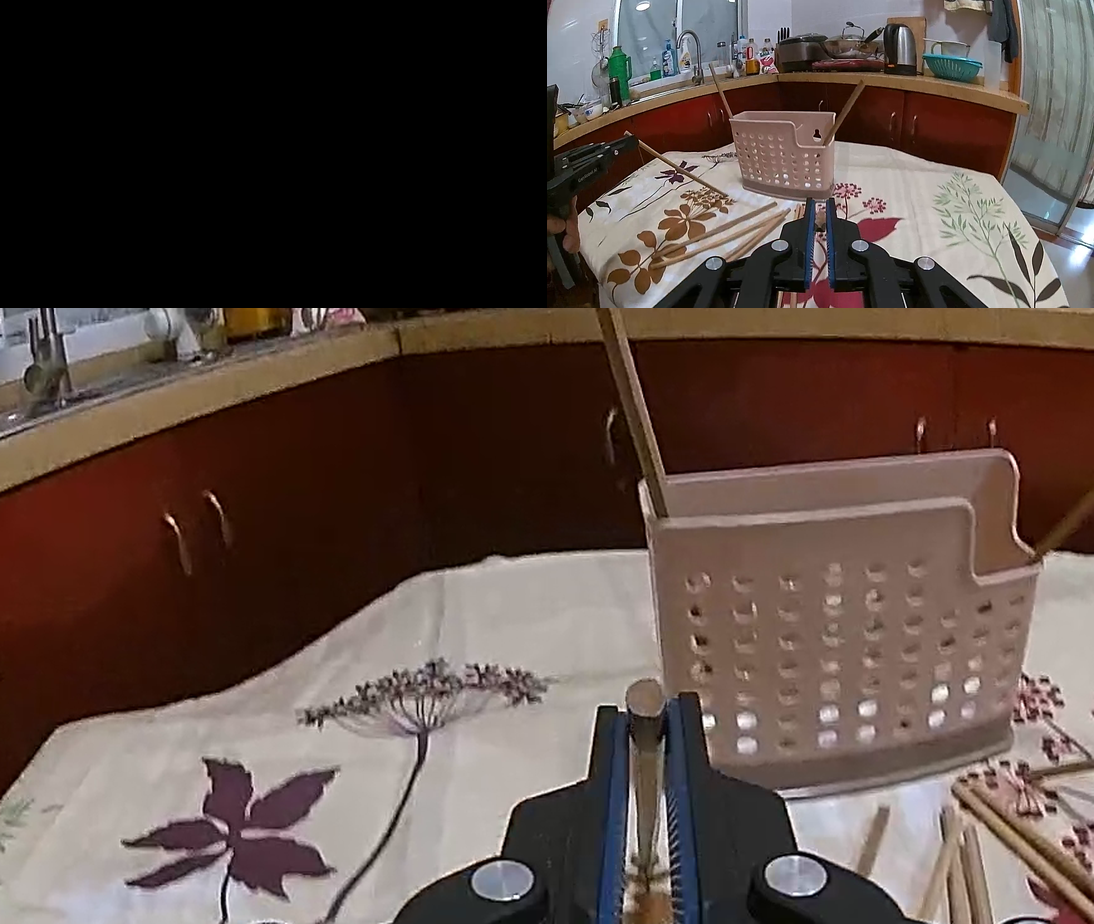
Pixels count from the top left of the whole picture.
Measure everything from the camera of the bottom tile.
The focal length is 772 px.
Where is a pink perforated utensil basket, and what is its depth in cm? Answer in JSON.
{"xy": [838, 648], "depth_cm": 32.4}
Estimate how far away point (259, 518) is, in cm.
81.1
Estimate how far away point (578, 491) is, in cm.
97.1
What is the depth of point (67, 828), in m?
0.330
